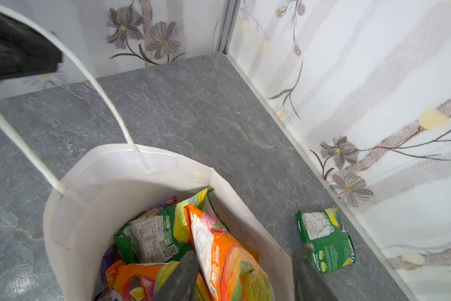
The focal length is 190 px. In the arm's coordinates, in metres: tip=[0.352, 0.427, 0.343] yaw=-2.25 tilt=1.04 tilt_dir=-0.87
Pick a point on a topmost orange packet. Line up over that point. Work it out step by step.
Topmost orange packet: at (229, 263)
Going straight down, the gripper lands at: (207, 269)
Offset right in the picture ~ 0.015 m
Offset up in the picture ~ 0.003 m
Picture right, in the arm's axes = (cos(yaw), sin(yaw)) = (cos(-2.25), sin(-2.25)) = (-0.628, -0.778)
Picture up, in the arm's axes = (-sin(yaw), cos(yaw)) = (0.778, -0.628)
Move = offset right * picture right + offset up * picture up = 0.015 * (-0.628, -0.778) + 0.003 * (0.778, -0.628) = (-0.007, -0.014) m
Target = tip + move = (0.352, 0.427) + (-0.007, -0.014) = (0.345, 0.413) m
Distance to move = sqrt((-0.007)**2 + (-0.014)**2) = 0.016 m
Lined up already (within 0.02 m)? 0.016 < 0.02, so yes
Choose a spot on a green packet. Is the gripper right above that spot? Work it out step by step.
Green packet: at (325, 239)
Going straight down, the gripper lands at: (207, 269)
Offset right in the picture ~ 0.289 m
Offset up in the picture ~ 0.059 m
Picture right, in the arm's axes = (cos(yaw), sin(yaw)) = (cos(-2.25), sin(-2.25)) = (-0.628, -0.778)
Picture up, in the arm's axes = (-sin(yaw), cos(yaw)) = (0.778, -0.628)
Move = offset right * picture right + offset up * picture up = 0.289 * (-0.628, -0.778) + 0.059 * (0.778, -0.628) = (-0.136, -0.262) m
Target = tip + move = (0.352, 0.427) + (-0.136, -0.262) = (0.216, 0.165) m
Distance to move = sqrt((-0.136)**2 + (-0.262)**2) = 0.295 m
Lined up (within 0.02 m)? 0.295 >= 0.02, so no
